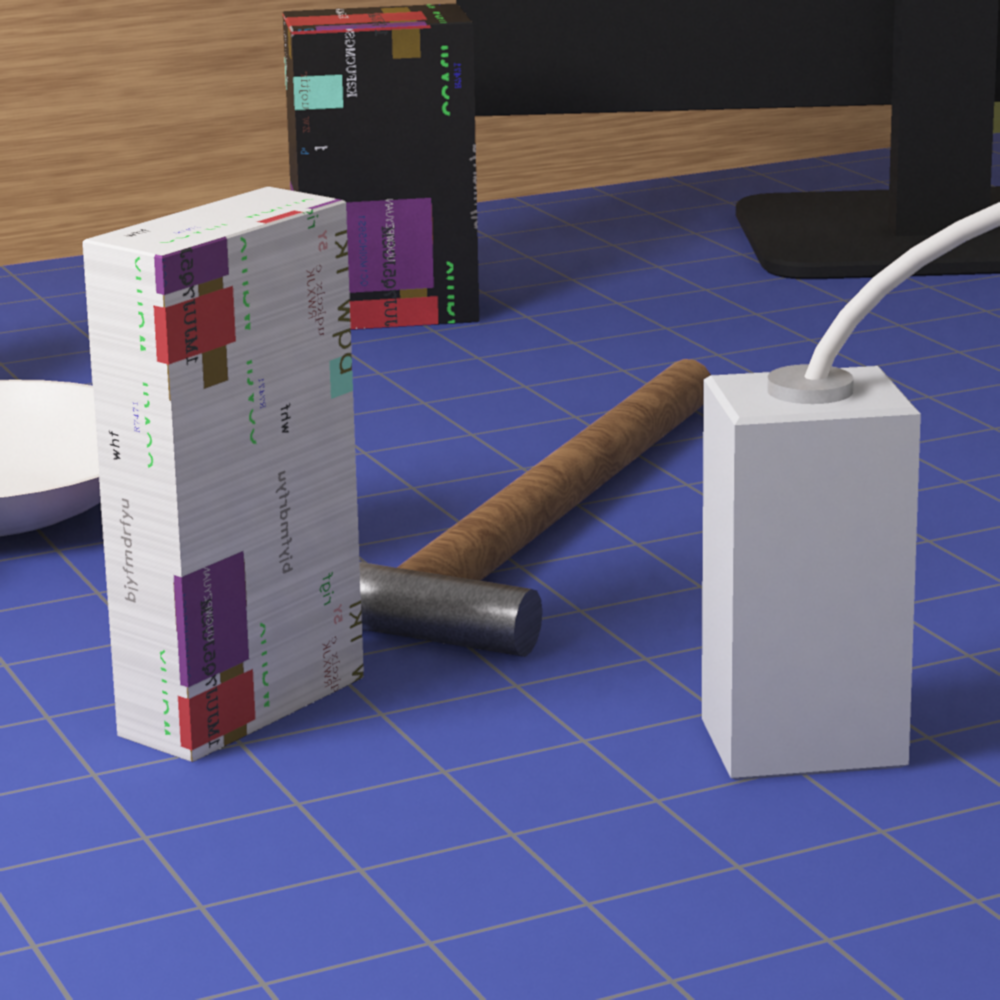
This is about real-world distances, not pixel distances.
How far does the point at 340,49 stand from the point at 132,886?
0.657 m

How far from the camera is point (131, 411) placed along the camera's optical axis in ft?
3.237

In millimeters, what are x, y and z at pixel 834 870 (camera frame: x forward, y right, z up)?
(933, 110, -122)

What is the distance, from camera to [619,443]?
1286 millimetres

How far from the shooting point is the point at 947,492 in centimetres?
127.3

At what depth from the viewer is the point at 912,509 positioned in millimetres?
970

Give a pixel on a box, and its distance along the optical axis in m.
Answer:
(391, 153), 1.501 m

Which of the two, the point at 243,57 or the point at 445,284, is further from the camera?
the point at 243,57

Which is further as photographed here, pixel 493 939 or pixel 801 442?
pixel 801 442

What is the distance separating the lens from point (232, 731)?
1033 millimetres

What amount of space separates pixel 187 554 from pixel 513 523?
0.742 feet

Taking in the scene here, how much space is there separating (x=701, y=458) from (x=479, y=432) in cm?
11.3

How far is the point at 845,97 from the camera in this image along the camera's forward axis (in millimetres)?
1655

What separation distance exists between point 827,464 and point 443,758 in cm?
17.8

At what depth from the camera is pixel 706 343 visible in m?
1.496

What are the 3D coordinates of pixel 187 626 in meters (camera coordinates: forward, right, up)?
(1.003, -0.110, -0.045)

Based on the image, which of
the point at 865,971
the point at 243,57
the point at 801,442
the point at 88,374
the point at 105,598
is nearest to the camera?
the point at 865,971

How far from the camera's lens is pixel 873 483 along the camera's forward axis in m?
0.965
